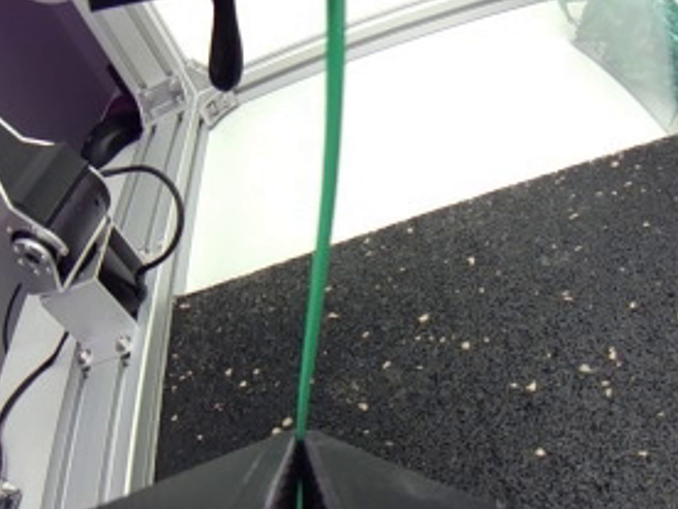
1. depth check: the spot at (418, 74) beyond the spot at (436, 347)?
Yes
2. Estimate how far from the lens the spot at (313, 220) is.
Approximately 18.8 inches
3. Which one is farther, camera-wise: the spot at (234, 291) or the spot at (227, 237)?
The spot at (227, 237)
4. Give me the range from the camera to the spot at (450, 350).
Approximately 12.7 inches
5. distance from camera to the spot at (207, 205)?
Approximately 22.1 inches
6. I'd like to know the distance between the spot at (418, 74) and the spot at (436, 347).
Approximately 14.7 inches
